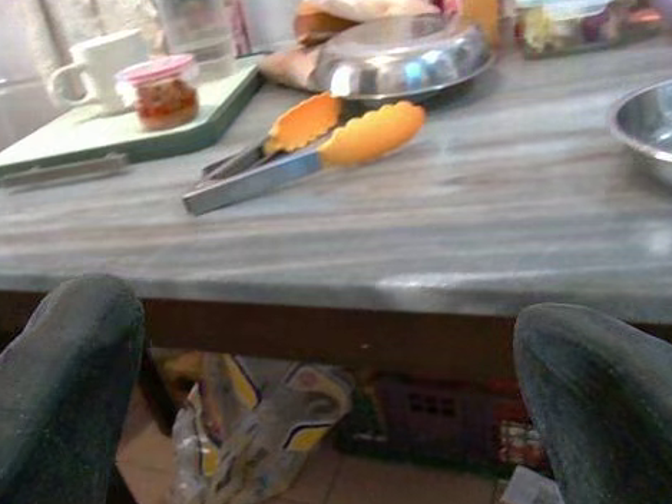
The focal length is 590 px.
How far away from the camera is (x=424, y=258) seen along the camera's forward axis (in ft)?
1.05

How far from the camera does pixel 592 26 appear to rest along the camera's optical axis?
581 mm

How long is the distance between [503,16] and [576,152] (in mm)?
344

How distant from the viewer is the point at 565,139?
0.42m

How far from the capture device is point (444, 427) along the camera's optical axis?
0.99 meters

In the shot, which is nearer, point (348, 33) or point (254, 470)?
point (348, 33)

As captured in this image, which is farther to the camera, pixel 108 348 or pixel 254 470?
pixel 254 470

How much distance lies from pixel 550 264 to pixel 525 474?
829mm

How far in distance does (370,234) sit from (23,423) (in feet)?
0.99

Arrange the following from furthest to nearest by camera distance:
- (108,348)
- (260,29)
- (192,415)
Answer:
(192,415) > (260,29) > (108,348)

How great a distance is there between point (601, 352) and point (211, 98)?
65.4 cm

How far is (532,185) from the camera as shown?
367mm

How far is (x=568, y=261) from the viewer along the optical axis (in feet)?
0.96

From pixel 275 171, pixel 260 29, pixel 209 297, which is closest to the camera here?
pixel 209 297

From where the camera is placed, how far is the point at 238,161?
18.36 inches

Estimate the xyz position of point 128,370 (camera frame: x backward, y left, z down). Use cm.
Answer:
(-9.0, 3.3, 1.9)

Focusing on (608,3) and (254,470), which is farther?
(254,470)

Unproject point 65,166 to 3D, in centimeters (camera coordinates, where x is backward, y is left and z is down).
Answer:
(-57.1, 27.2, -8.6)

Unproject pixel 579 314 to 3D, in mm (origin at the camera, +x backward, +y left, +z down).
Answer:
(-93, -38, 10)

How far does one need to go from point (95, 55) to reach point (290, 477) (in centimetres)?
77.4

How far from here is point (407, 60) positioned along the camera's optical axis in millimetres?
522

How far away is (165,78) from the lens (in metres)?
0.57

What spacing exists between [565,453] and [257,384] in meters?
0.91
